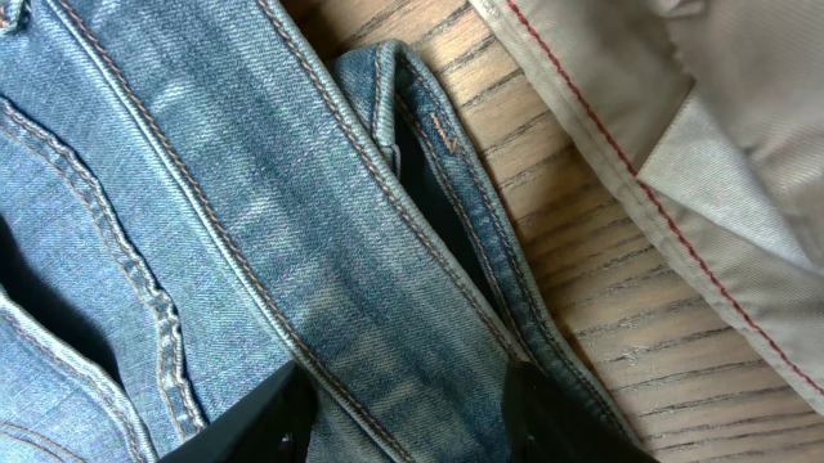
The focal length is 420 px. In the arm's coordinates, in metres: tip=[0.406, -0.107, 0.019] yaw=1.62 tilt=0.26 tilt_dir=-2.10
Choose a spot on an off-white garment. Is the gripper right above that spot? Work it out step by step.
Off-white garment: at (704, 153)
Spot straight below the gripper: (407, 382)
Offset right in the picture ≈ 0.054 m
Offset up in the picture ≈ 0.052 m
Picture right, in the arm's axes = (cos(yaw), sin(yaw)) = (cos(1.62), sin(1.62)) = (-0.049, 0.999)
Picture up, in the arm's axes = (-sin(yaw), cos(yaw)) = (-0.999, -0.049)
Move = offset right × picture right + offset up × picture up = 0.054 × (-0.049, 0.999) + 0.052 × (-0.999, -0.049) = (-0.055, 0.051) m
New position = tip + move = (0.406, -0.107) + (-0.055, 0.051) = (0.351, -0.056) m
Length of the move = √((-0.055)² + 0.051²) = 0.075 m
Lined up (within 0.02 m)? 0.075 ≥ 0.02, so no
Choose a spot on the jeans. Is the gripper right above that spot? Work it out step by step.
Jeans: at (255, 224)
Spot straight below the gripper: (407, 382)
Offset right in the picture ≈ -0.033 m
Offset up in the picture ≈ 0.037 m
Picture right, in the arm's axes = (cos(yaw), sin(yaw)) = (cos(1.62), sin(1.62)) = (-0.049, 0.999)
Picture up, in the arm's axes = (-sin(yaw), cos(yaw)) = (-0.999, -0.049)
Move = offset right × picture right + offset up × picture up = -0.033 × (-0.049, 0.999) + 0.037 × (-0.999, -0.049) = (-0.035, -0.035) m
New position = tip + move = (0.406, -0.107) + (-0.035, -0.035) = (0.371, -0.142) m
Length of the move = √((-0.035)² + (-0.035)²) = 0.049 m
Lined up (within 0.02 m)? 0.049 ≥ 0.02, so no
